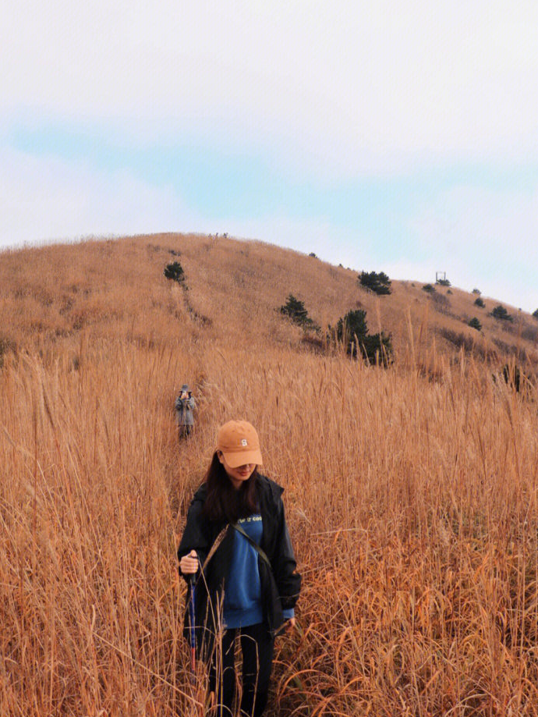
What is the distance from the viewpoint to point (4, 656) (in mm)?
2189

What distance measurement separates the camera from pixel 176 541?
3.29 metres

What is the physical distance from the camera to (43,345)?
13.5 metres

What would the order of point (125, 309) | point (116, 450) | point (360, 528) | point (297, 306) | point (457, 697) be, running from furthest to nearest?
point (297, 306) → point (125, 309) → point (116, 450) → point (360, 528) → point (457, 697)

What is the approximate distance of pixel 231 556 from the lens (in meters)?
2.38

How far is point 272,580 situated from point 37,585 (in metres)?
0.98

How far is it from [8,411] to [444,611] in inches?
134

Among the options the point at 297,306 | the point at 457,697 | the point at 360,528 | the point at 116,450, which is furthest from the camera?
the point at 297,306

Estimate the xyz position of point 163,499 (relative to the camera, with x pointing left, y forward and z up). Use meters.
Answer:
(0.64, 3.61, -0.85)

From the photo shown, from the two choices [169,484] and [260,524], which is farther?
[169,484]

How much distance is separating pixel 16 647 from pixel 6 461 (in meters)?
1.64

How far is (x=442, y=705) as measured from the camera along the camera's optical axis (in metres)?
2.17

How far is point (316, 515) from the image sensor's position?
353cm

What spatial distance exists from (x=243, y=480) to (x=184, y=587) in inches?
31.6

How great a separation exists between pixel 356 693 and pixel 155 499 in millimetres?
1650

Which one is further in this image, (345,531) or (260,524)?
(345,531)

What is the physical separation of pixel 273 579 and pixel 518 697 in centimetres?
91

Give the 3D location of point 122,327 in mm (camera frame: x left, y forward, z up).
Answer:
(4126, 16369, 875)

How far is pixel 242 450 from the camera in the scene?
229cm

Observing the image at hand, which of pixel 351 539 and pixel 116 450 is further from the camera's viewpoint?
pixel 116 450

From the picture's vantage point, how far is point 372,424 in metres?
4.35

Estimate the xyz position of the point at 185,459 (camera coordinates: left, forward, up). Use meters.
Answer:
(0.82, 5.77, -0.98)

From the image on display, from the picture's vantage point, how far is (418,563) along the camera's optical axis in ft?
9.84
